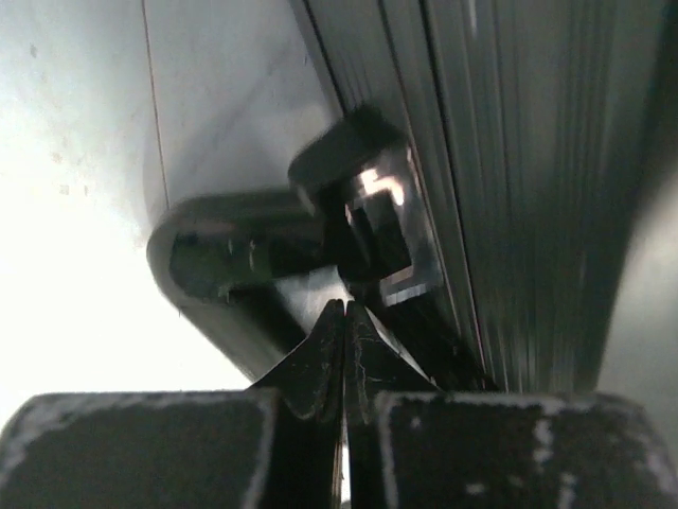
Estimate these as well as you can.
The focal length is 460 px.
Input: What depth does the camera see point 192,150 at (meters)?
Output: 0.109 meters.
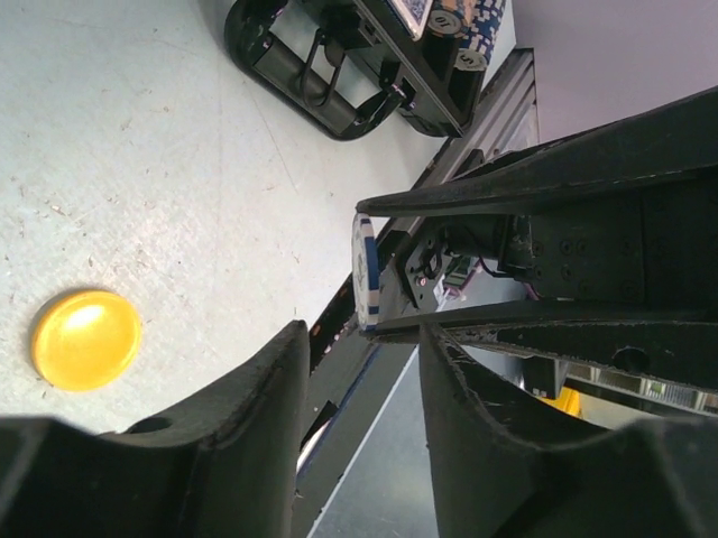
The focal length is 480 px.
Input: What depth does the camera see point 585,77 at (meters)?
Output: 0.653 meters.
